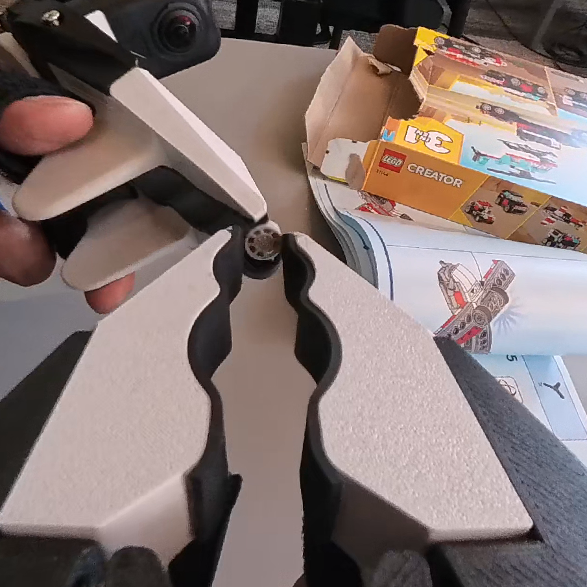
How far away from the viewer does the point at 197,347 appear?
0.09 m

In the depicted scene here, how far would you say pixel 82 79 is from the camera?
0.16 meters

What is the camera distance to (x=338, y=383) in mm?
86

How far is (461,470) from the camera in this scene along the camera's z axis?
74 millimetres

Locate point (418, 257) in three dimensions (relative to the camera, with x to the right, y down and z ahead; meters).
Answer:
(0.061, -0.018, 0.263)

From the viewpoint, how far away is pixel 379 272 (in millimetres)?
253

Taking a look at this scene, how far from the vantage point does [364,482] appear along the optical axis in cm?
7.1

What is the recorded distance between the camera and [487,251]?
278 mm

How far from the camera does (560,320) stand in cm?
26.8

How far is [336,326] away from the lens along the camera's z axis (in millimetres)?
99
